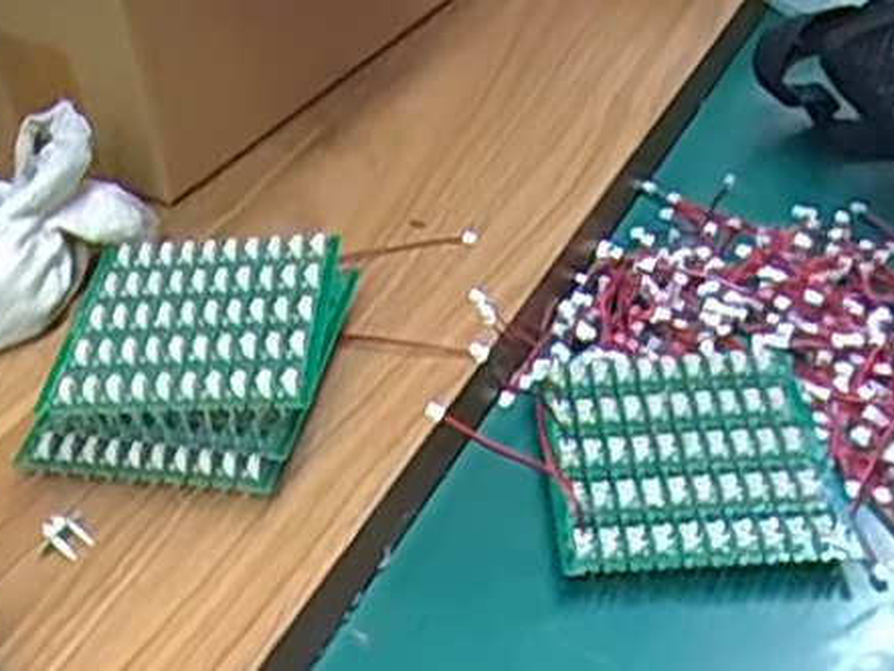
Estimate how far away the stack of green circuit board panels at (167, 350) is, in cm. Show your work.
Endpoints: (16, 461), (338, 239)
Real size ≈ 12.4 cm
Size in pixels = √((338 − 16)² + (461 − 239)²) = 391 px
Focal length ≈ 1230 px
Depth = focal length × real size / size in pixels = 1230 × 12.4 / 391 = 39.0 cm
